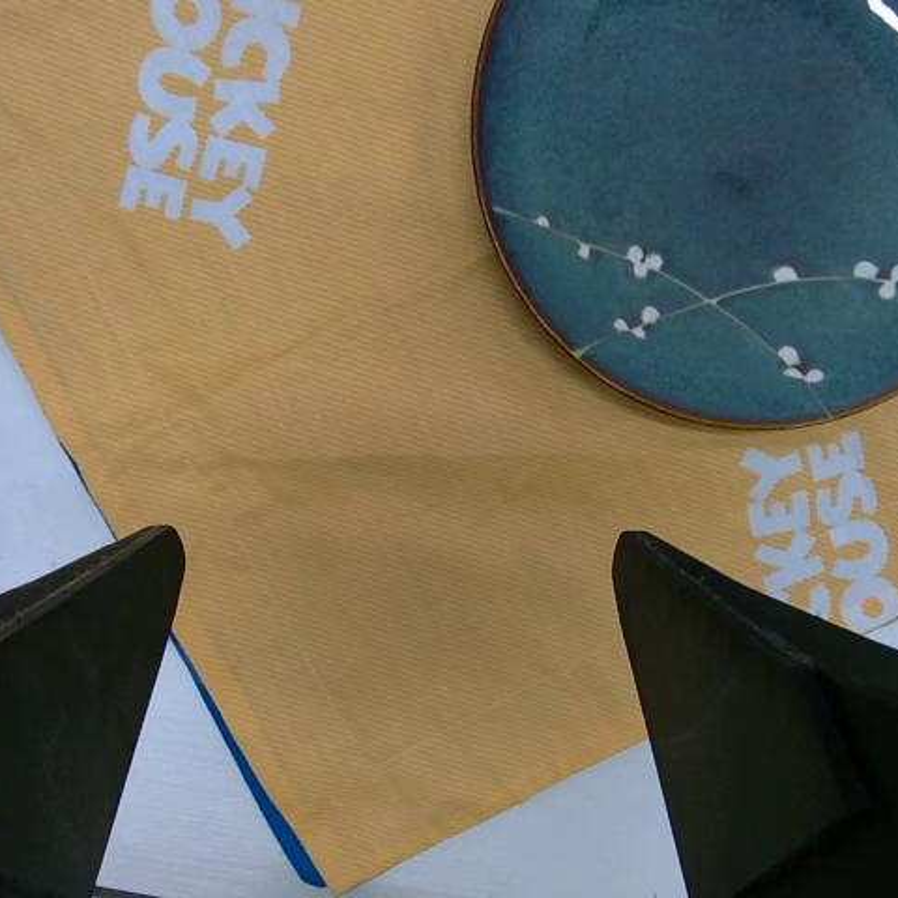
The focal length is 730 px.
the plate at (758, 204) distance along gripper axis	172 mm
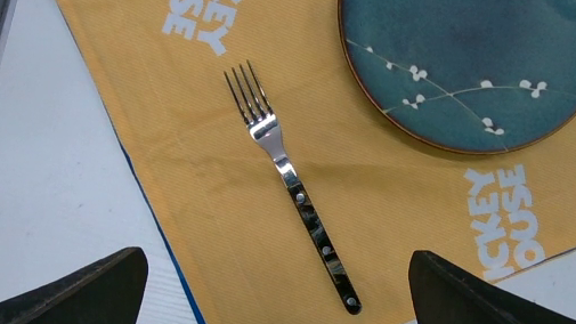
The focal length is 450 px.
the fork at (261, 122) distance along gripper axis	191 mm
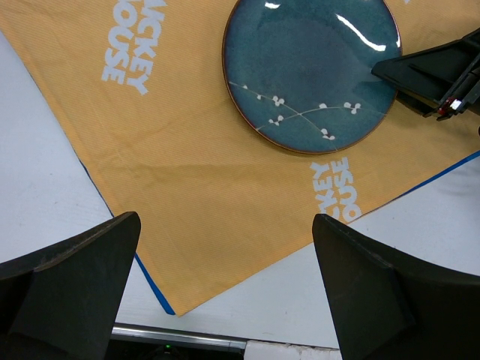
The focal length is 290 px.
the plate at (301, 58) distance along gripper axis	256 mm
